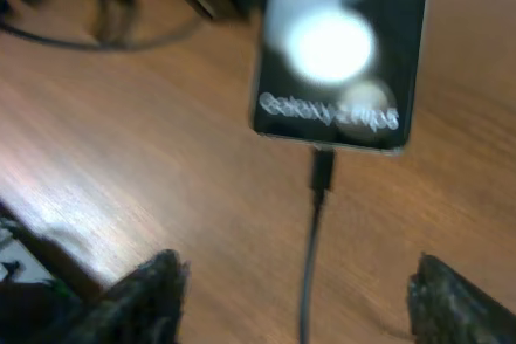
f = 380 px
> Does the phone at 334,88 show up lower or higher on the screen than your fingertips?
higher
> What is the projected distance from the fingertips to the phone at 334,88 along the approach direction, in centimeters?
about 8.8 cm
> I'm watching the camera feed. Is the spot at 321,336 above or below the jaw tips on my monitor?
below
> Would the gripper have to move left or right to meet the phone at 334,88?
right
